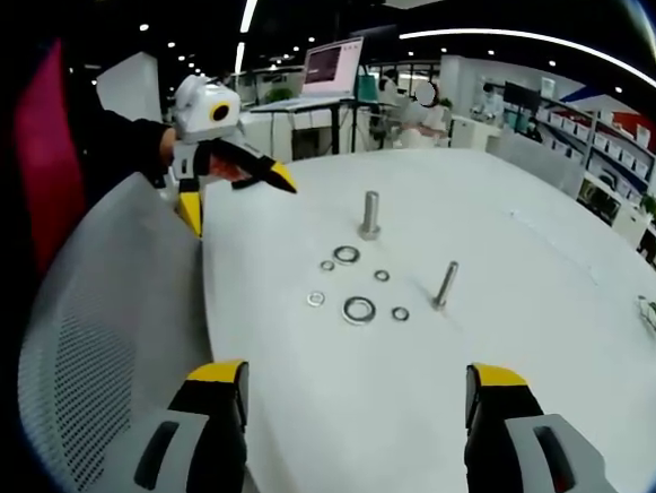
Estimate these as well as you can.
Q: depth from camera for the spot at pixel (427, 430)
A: 0.135 m.
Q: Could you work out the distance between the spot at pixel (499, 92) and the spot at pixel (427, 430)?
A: 4.726 m.
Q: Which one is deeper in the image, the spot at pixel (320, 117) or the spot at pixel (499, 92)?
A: The spot at pixel (499, 92).
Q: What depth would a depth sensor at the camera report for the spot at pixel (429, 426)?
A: 0.138 m.
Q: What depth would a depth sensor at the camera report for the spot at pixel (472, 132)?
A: 2.695 m.
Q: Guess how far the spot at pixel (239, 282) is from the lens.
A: 0.282 m.
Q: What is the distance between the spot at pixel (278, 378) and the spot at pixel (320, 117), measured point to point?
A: 2.103 m.
